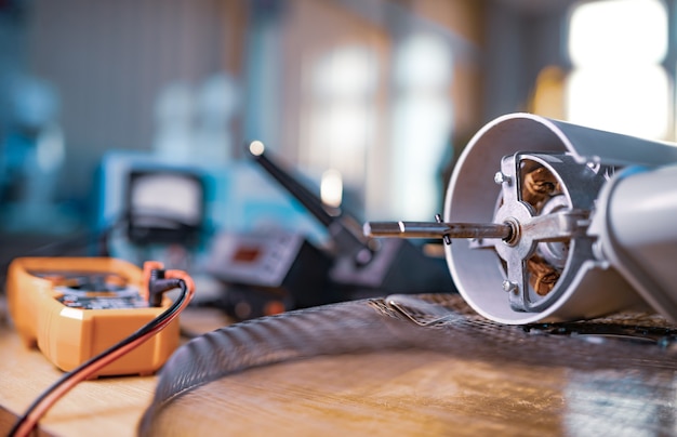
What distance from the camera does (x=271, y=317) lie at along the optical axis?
366 millimetres

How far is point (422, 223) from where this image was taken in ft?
1.04

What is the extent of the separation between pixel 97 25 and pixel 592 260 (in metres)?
2.05

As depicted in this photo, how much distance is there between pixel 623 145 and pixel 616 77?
10.2ft

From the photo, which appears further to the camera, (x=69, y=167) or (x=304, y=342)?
(x=69, y=167)

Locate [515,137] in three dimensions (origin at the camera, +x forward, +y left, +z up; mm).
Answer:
(365, -103, 47)

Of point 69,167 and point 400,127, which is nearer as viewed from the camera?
point 69,167

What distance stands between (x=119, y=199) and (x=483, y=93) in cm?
309

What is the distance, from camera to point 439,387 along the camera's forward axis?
0.42 metres

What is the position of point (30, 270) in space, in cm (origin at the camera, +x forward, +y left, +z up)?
(56, 28, -5)

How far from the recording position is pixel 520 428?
33 cm

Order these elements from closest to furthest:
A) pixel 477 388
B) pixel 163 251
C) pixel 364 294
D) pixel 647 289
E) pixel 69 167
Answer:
pixel 647 289
pixel 477 388
pixel 364 294
pixel 163 251
pixel 69 167

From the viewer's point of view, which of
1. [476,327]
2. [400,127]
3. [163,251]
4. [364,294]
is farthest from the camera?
[400,127]

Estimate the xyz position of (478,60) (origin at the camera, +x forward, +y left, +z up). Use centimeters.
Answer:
(363, -81, 92)

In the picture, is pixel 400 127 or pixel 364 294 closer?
pixel 364 294

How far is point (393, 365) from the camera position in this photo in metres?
0.47

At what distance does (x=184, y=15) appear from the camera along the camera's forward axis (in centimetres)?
233

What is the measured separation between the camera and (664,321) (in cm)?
35

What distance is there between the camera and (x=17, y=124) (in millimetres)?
1748

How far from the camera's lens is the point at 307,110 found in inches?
112

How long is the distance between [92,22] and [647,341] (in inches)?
80.9

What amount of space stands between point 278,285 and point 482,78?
329 cm

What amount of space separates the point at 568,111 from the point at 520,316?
3131 millimetres
